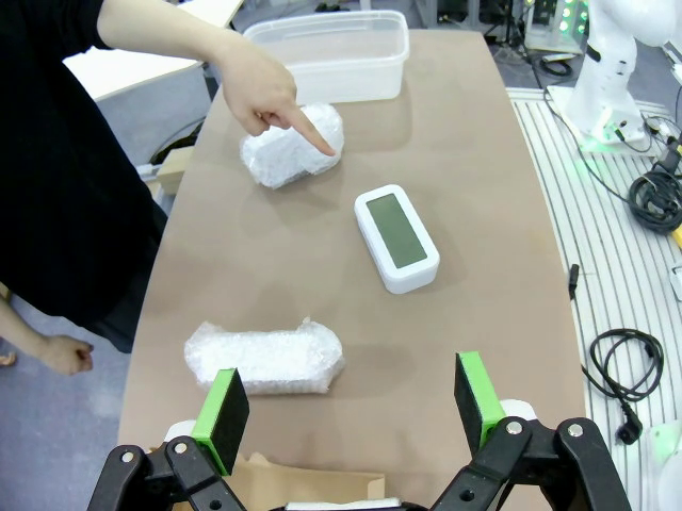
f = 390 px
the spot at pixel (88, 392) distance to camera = 56.4 inches
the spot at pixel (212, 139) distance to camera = 26.7 inches
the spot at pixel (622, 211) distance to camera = 25.5 inches
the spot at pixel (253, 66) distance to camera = 15.1 inches
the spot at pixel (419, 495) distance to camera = 14.3 inches
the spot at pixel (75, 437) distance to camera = 52.4 inches
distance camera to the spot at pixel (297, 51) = 29.5 inches
